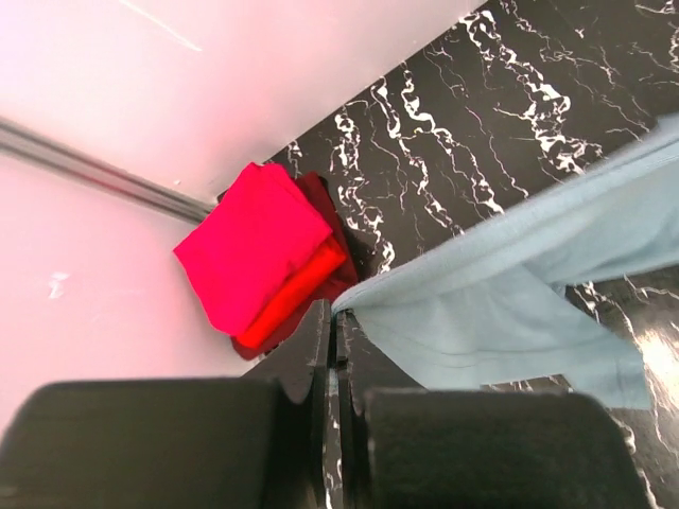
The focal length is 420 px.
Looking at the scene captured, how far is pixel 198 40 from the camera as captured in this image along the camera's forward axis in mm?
484

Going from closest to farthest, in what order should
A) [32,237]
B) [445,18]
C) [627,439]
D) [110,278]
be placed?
[627,439] < [32,237] < [110,278] < [445,18]

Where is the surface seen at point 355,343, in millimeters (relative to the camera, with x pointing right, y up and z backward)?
(4, -21, -102)

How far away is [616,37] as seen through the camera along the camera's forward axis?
501mm

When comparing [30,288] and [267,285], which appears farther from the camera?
[267,285]

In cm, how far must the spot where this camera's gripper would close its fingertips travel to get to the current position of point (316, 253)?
40.4

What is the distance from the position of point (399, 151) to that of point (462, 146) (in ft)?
0.297

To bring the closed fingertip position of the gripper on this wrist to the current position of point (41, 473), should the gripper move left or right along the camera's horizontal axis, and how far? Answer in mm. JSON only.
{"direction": "left", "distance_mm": 20}

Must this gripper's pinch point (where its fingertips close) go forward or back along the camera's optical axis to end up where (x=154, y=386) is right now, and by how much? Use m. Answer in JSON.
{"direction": "back", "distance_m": 0.115}

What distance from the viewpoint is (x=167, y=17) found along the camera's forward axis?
447 mm

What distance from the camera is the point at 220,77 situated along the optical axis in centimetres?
54.0

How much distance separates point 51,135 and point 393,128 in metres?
0.456

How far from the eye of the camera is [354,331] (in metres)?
0.110

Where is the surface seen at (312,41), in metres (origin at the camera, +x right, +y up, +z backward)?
(-0.038, 0.287, -0.544)

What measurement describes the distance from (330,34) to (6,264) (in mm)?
463

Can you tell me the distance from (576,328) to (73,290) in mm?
556

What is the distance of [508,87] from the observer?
550 mm

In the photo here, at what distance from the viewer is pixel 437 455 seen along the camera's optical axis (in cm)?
3.0

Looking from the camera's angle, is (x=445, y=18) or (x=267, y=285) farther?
(x=445, y=18)

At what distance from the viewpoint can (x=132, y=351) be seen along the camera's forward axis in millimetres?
489

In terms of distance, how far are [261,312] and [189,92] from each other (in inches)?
12.11

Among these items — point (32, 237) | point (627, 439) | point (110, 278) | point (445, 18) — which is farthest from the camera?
point (445, 18)

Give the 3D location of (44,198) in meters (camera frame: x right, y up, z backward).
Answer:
(-0.354, 0.071, -0.487)

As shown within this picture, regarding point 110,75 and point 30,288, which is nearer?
point 30,288

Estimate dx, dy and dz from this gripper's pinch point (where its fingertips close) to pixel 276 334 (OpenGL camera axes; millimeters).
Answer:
(-93, -92, -456)

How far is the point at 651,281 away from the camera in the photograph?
1.429 feet

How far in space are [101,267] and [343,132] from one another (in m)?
0.398
